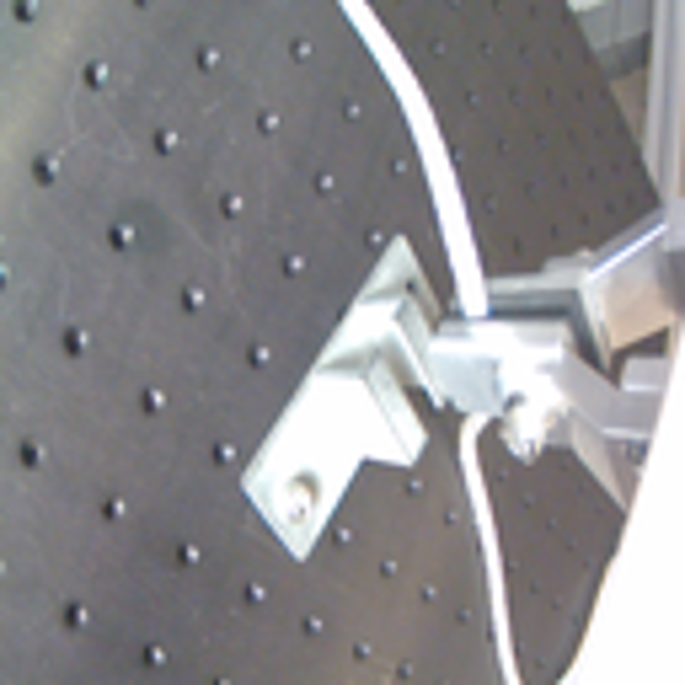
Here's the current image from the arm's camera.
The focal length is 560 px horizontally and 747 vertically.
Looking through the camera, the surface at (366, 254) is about 0.195 m away.
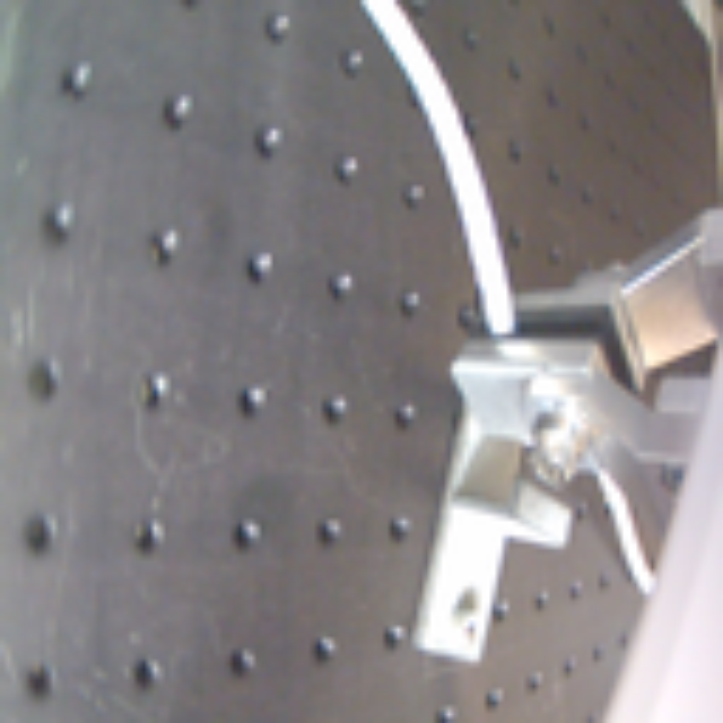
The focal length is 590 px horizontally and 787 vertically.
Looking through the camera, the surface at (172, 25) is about 0.130 m away.
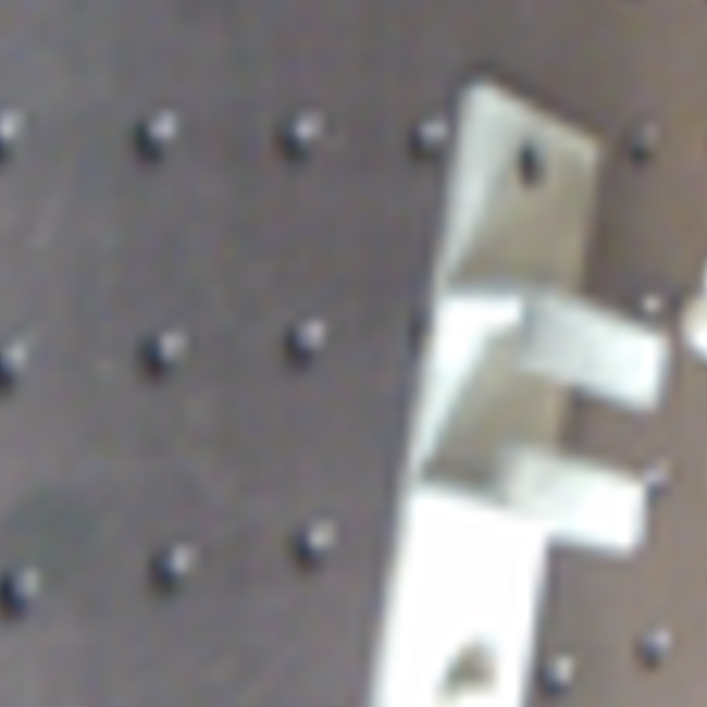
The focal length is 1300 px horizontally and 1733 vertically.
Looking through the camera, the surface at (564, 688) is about 0.238 m away.
